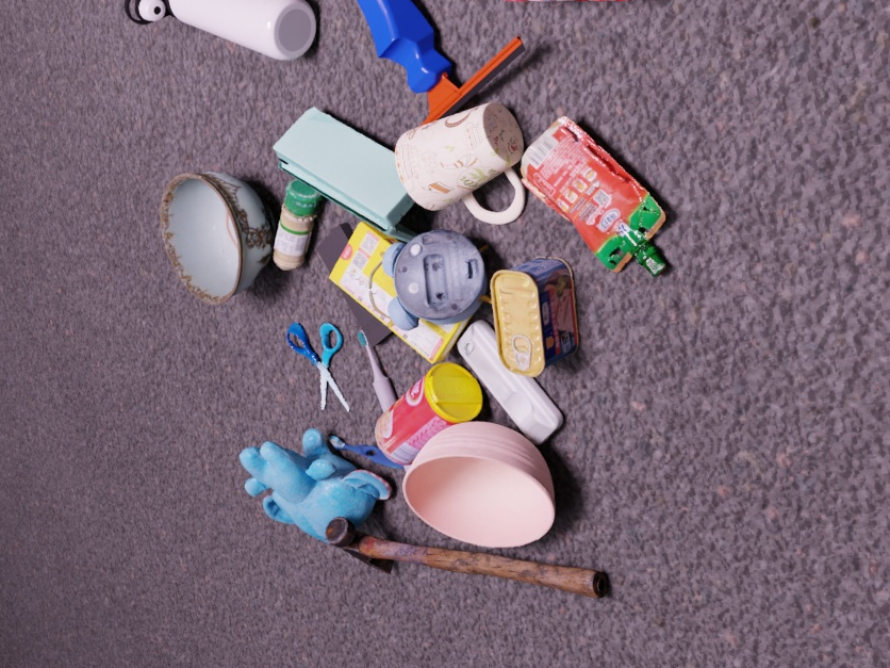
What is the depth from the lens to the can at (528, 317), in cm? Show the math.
Edges: (536, 258), (535, 377)
Physical span across the view ≈ 10.9 cm
Span in the image = sqrt((536 - 535)^2 + (377 - 258)^2) = 119 px
Focal length ≈ 980 px
Depth = focal length * physical span / span in the image = 980 * 10.9 / 119 = 89.8 cm
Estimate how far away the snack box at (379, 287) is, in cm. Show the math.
Edges: (345, 243), (449, 351)
Physical span across the view ≈ 15.5 cm
Span in the image = sqrt((449 - 345)^2 + (351 - 243)^2) = 150 px
Depth = focal length * physical span / span in the image = 980 * 15.5 / 150 = 101.3 cm
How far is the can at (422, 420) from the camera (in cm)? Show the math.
Edges: (377, 446), (475, 378)
Physical span across the view ≈ 12.6 cm
Span in the image = sqrt((475 - 377)^2 + (446 - 378)^2) = 119 px
Depth = focal length * physical span / span in the image = 980 * 12.6 / 119 = 103.8 cm
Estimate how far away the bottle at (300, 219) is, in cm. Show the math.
Edges: (307, 183), (282, 269)
Physical span across the view ≈ 10.3 cm
Span in the image = sqrt((307 - 282)^2 + (269 - 183)^2) = 90 px
Depth = focal length * physical span / span in the image = 980 * 10.3 / 90 = 112.2 cm
